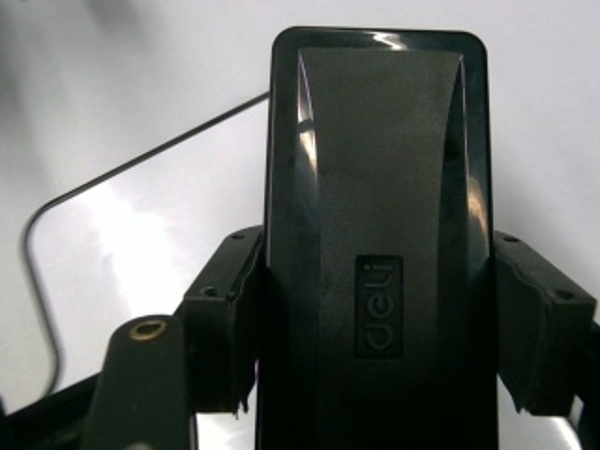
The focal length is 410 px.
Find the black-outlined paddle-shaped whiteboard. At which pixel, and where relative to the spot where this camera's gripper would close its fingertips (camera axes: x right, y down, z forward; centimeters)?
(147, 254), offset (-8.1, 0.6, 6.6)

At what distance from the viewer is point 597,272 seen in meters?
0.154

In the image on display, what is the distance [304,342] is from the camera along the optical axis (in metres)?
0.073

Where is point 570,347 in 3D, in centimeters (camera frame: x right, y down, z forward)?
(4.0, 1.8, 5.8)

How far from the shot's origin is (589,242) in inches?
6.20

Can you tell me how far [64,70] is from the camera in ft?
0.730

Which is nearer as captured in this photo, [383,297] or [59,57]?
[383,297]

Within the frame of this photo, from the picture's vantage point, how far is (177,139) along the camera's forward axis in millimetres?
198

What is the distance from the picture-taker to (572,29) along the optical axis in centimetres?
19.0

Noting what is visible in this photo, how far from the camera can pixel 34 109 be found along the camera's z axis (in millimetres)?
216

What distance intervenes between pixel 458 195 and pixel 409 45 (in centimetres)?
3.1

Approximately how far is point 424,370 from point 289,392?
0.080 feet

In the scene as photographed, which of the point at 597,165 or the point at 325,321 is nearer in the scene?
the point at 325,321

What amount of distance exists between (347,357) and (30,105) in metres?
0.223

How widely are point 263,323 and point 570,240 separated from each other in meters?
0.144

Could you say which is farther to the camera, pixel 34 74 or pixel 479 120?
pixel 34 74

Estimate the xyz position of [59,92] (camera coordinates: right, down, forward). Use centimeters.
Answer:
(-12.4, -6.8, 21.8)

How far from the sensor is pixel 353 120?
78 millimetres
